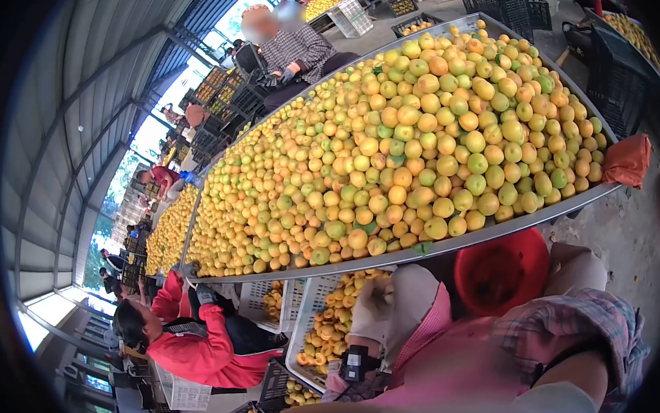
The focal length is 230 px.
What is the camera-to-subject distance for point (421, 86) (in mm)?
435

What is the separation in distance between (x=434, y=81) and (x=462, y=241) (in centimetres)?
36.3

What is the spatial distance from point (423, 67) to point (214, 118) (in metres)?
2.980

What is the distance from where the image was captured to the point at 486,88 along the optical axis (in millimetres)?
360

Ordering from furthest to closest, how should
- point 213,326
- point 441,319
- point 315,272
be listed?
1. point 213,326
2. point 315,272
3. point 441,319

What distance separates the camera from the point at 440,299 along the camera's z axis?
45.9 cm

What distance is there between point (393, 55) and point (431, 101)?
184mm

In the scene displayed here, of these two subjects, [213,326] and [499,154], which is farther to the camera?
[213,326]

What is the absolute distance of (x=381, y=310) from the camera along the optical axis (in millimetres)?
428

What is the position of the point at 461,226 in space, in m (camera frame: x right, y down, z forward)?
(0.277, 0.043, 0.418)

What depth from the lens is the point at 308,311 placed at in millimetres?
822

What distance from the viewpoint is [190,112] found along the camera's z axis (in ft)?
11.716

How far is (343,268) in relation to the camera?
56.4cm

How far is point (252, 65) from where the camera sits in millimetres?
2565

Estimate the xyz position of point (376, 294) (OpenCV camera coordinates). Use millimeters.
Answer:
(99, 194, 464)

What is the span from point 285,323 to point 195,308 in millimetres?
623

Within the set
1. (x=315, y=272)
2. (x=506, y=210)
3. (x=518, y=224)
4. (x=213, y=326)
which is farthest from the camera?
(x=213, y=326)

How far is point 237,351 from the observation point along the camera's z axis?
77.5 cm

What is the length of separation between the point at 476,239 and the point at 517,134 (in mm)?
247

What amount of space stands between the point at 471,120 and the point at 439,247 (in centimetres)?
29.9

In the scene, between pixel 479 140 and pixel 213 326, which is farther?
pixel 213 326

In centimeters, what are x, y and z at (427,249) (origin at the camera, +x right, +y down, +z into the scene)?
(20.8, 9.4, 44.8)

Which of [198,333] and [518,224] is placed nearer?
[518,224]
